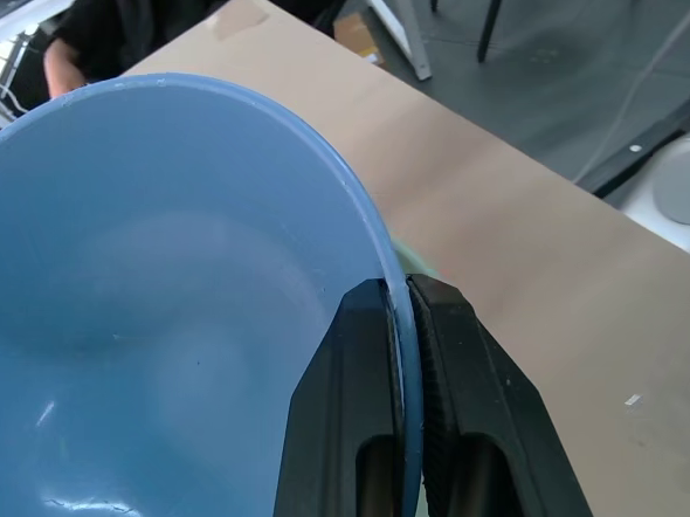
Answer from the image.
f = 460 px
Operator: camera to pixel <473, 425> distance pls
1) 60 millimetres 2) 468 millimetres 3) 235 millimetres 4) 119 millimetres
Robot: 1)
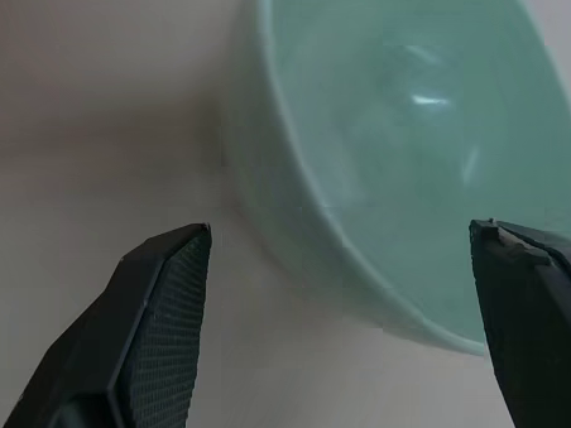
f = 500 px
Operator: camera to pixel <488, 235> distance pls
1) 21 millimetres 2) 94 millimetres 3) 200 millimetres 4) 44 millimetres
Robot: 2)
